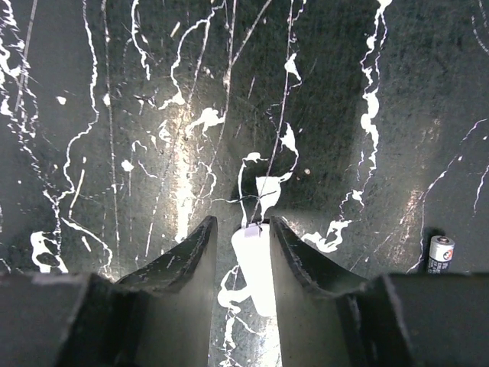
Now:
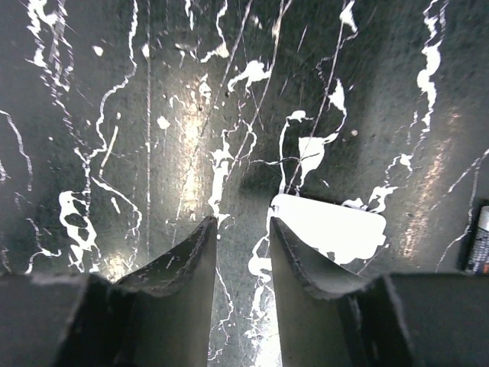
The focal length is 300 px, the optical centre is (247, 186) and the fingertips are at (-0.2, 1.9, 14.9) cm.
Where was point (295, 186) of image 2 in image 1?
[256, 222]
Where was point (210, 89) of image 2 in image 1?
[169, 134]
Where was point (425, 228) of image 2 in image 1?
[381, 259]
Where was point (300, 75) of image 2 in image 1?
[252, 120]
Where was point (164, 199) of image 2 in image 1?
[133, 237]
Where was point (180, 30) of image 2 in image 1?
[138, 80]
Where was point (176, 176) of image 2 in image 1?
[143, 215]
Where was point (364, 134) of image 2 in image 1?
[317, 172]
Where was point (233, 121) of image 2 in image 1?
[193, 163]
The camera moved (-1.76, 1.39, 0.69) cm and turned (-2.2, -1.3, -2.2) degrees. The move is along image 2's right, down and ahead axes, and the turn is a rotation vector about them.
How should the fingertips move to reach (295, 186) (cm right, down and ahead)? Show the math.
Same point in image 1: (256, 222)
Lens distortion: small
Without the rotation = (256, 222) rotated by (2.2, 1.3, 2.2) degrees = (262, 211)
Shift in x = 262 - 295 = -33 px
Pixels from centre = 262 - 247 = 15 px
Depth = (focal length · move right - pixels from centre · move ahead) / shift = (300 · (-1.76) - 15 · 0.69) / (-33) = (-528 - 10.35) / (-33) = -538.35 / (-33) = 16.3 cm
Right of the camera = (x - centre x) · depth / focal length = (295 - 247) · 16.3 / 300 = 2.6 cm
Down from the camera = (y - centre y) · depth / focal length = (186 - 186) · 16.3 / 300 = 0.0 cm
From the fingertips = (right, down, depth) - fingertips = (2.6, 0.0, 16.3) - (-0.2, 1.9, 14.9) = (2.8, -1.9, 1.4) cm
Between the fingers? no
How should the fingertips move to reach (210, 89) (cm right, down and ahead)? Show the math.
Same point in image 1: (169, 134)
Lens distortion: small
Without the rotation = (169, 134) rotated by (2.2, 1.3, 2.2) degrees = (178, 120)
Shift in x = 178 - 210 = -32 px
Pixels from centre = 178 - 247 = -69 px
Depth = (focal length · move right - pixels from centre · move ahead) / shift = (300 · (-1.76) - (-69) · 0.69) / (-32) = (-528 - (-47.61)) / (-32) = -480.39 / (-32) = 15.0 cm
Right of the camera = (x - centre x) · depth / focal length = (210 - 247) · 15.0 / 300 = -1.9 cm
Down from the camera = (y - centre y) · depth / focal length = (89 - 186) · 15.0 / 300 = -4.8 cm
From the fingertips = (right, down, depth) - fingertips = (-1.9, -4.8, 15.0) - (-0.2, 1.9, 14.9) = (-1.7, -6.7, 0.1) cm
Between the fingers? no
